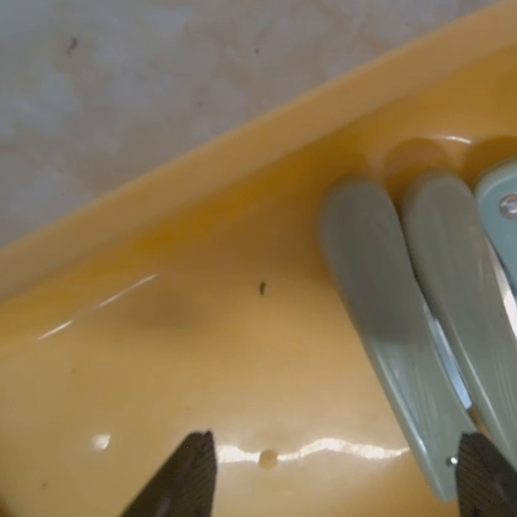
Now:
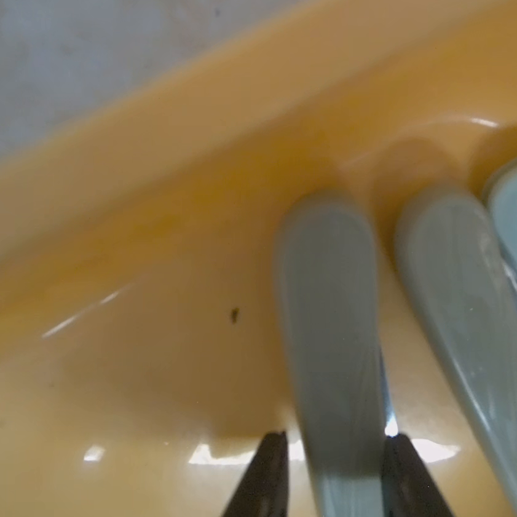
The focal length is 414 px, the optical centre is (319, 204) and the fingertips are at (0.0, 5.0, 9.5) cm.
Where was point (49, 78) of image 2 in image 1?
[126, 98]
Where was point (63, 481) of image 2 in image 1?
[118, 421]
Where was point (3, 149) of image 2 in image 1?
[89, 153]
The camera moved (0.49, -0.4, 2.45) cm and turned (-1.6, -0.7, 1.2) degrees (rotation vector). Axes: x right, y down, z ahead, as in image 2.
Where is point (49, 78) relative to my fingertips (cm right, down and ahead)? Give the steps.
Same point in image 1: (126, 98)
Lens distortion: small
Corrected for the turn = (126, 98) rotated by (1.6, 0.7, -1.2) degrees = (128, 90)
Disparity in x = 128 - 49 = 79 px
Pixels from centre = 128 - 319 = -191 px
Depth = (focal length * move right - pixels from centre * move ahead) / disparity = (414 * 0.49 - (-191) * 2.45) / 79 = (202.86 - (-467.95)) / 79 = 670.81 / 79 = 8.5 cm
Right of the camera ~ -5.6 cm
Down from the camera ~ -2.4 cm
Offset = (right, down, depth) - fingertips = (-5.6, -2.4, 8.5) - (0.0, 5.0, 9.5) = (-5.6, -7.4, -1.0) cm
If I closed now, would that point be between the fingertips? no
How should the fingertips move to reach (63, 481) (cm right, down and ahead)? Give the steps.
Same point in image 1: (118, 421)
Lens distortion: small
Corrected for the turn = (118, 421) rotated by (1.6, 0.7, -1.2) degrees = (131, 409)
Disparity in y = 409 - 481 = -72 px
Pixels from centre = 409 - 204 = 205 px
Depth = (focal length * move down - pixels from centre * move ahead) / disparity = (414 * (-0.4) - 205 * 2.45) / (-72) = (-165.6 - 502.25) / (-72) = -667.85 / (-72) = 9.3 cm
Right of the camera ~ -5.8 cm
Down from the camera ~ 5.8 cm
Offset = (right, down, depth) - fingertips = (-5.8, 5.8, 9.3) - (0.0, 5.0, 9.5) = (-5.8, 0.8, -0.2) cm
If I closed now, would that point be between the fingertips? no
